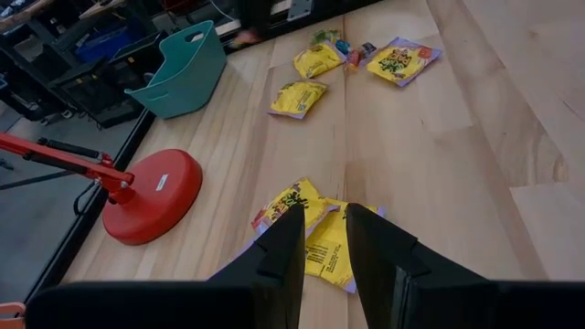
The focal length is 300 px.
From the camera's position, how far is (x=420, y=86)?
36.4 centimetres

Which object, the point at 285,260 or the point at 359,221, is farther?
the point at 359,221

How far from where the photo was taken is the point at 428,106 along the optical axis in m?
0.34

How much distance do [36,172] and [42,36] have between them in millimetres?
1293

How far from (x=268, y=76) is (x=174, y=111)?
186 millimetres

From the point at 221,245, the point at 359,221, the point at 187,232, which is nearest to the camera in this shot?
the point at 359,221

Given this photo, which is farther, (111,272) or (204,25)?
(204,25)

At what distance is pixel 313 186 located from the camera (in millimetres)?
327

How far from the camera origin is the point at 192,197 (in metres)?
0.39

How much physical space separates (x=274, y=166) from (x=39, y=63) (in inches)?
151.00

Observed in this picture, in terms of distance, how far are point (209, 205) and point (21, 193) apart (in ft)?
10.71

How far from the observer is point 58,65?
9.828ft

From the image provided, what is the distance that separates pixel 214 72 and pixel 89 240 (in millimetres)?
351

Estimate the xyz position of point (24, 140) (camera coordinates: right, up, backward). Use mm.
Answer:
(-314, 31, -340)

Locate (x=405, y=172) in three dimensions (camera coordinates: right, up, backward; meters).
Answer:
(0.111, -0.005, -0.296)

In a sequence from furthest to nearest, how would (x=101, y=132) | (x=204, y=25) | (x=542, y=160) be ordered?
(x=101, y=132) → (x=204, y=25) → (x=542, y=160)

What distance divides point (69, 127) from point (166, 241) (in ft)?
11.88

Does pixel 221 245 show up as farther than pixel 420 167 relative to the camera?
Yes

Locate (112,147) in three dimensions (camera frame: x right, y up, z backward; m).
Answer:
(-1.516, 0.163, -2.453)

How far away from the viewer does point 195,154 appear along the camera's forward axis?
45.6 centimetres

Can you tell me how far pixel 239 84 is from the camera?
1.780ft

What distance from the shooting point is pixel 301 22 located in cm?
58.8

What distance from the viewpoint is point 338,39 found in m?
0.50
